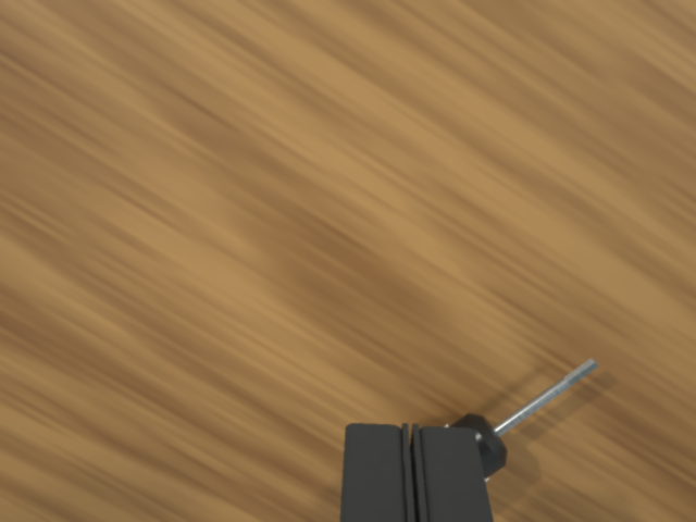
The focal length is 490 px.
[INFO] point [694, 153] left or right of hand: right
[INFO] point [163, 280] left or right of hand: left
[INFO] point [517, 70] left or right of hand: right
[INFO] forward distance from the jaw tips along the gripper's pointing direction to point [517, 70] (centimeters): 8.5
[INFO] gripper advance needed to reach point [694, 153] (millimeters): 78
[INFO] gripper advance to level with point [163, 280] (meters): 0.058
